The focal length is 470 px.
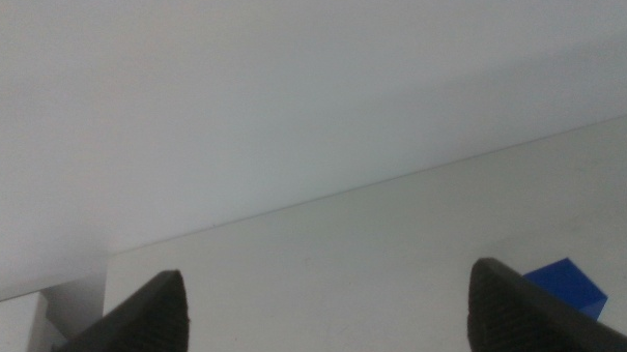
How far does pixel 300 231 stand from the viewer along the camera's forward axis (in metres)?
0.721

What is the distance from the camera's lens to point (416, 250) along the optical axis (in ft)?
2.172

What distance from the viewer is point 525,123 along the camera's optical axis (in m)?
0.790

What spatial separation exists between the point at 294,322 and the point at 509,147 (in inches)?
18.87

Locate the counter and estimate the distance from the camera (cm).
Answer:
(326, 241), 69.6 cm

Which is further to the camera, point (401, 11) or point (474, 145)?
point (474, 145)

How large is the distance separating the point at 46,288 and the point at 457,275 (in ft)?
2.060

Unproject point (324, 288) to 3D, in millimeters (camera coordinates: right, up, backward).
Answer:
(15, -152, -633)

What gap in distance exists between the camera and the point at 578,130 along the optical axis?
0.817m

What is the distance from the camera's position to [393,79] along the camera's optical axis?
2.184 ft

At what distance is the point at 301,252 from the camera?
689mm

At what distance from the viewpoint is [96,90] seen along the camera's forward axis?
569 millimetres

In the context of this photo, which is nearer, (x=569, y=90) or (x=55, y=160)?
(x=55, y=160)

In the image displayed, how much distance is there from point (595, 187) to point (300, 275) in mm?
466

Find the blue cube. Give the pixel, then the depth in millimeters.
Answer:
[567,285], 432 millimeters

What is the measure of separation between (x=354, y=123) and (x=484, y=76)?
207mm

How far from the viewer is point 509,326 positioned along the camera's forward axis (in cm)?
9.7

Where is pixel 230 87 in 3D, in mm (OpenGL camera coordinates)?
(-107, 115, -610)
